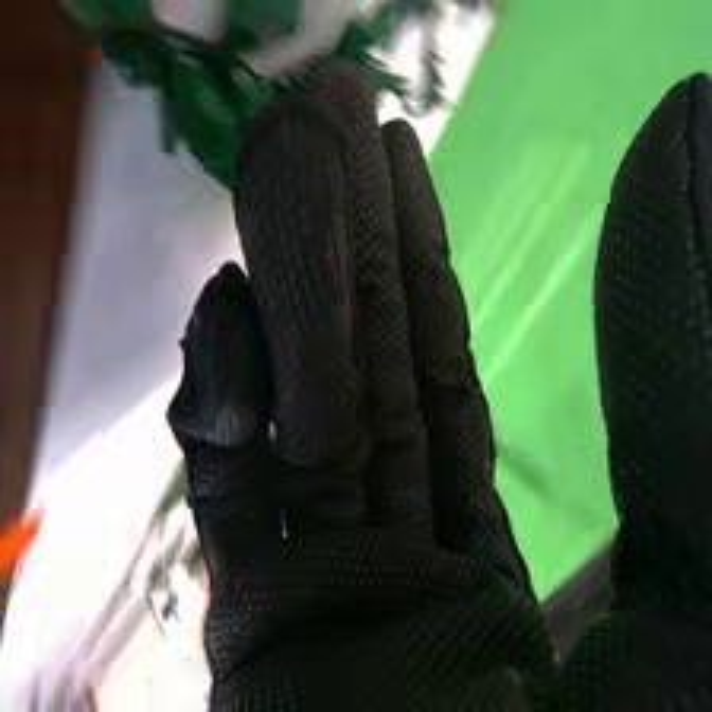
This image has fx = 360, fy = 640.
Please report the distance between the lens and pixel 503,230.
127 centimeters.

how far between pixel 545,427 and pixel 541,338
20 centimeters.

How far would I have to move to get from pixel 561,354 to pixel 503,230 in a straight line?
33 centimeters.

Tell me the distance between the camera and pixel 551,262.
126 centimeters.

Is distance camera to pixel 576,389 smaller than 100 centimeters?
Nope.

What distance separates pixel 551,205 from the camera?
122 centimeters.

